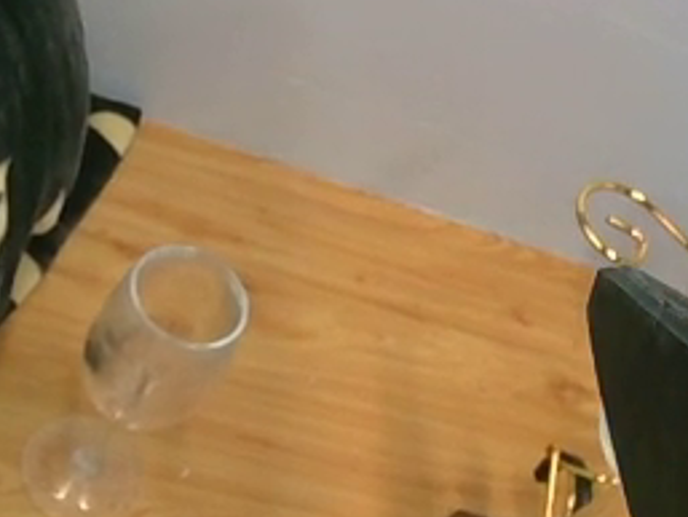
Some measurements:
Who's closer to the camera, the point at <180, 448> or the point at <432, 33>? From the camera's viewpoint, the closer of the point at <180, 448> and the point at <432, 33> is the point at <180, 448>.
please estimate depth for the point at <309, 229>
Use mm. The range from the camera to the point at <309, 229> is 825 mm.
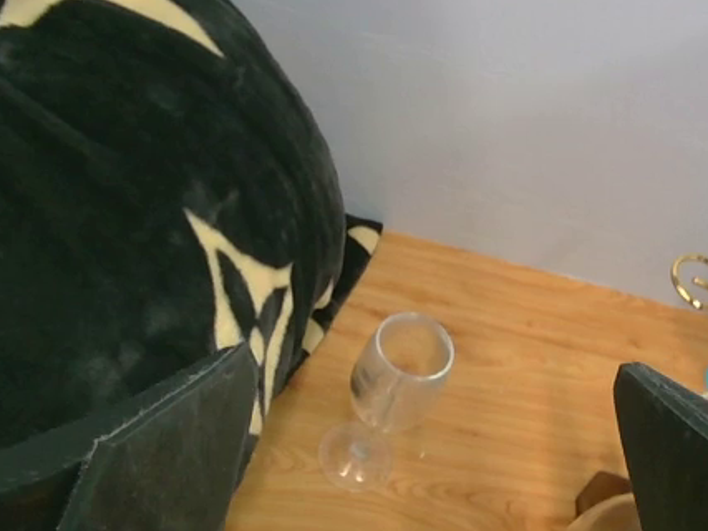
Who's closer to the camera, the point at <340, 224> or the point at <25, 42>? From the camera's viewpoint, the closer of the point at <340, 224> and the point at <25, 42> is the point at <25, 42>.
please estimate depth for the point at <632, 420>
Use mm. The range from the camera to the point at <632, 420> is 128 mm.
